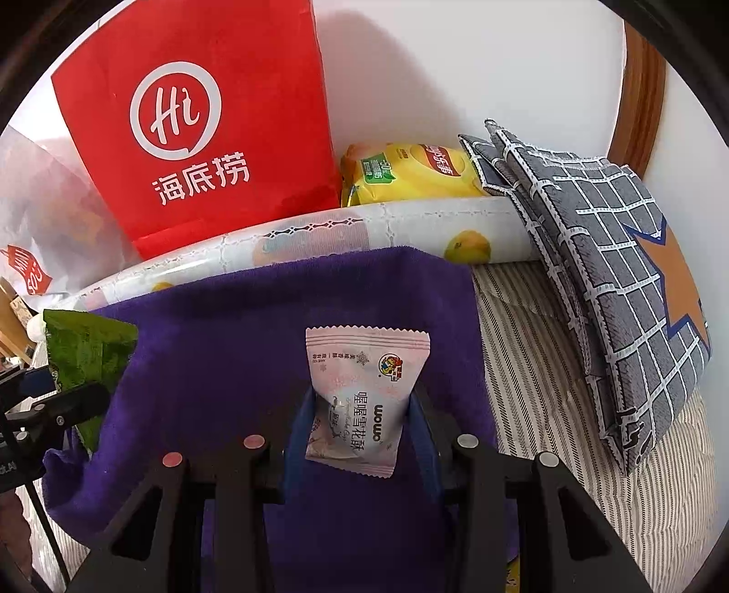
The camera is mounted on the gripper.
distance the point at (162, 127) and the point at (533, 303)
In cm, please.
approximately 32.4 centimeters
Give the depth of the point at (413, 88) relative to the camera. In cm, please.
approximately 23.2 centimeters
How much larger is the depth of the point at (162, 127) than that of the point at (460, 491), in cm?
approximately 7.0 centimeters
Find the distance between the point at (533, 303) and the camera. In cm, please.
approximately 19.8 centimeters
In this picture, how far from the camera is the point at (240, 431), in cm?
approximately 15.0 centimeters
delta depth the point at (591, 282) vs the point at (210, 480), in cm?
approximately 6.9 centimeters
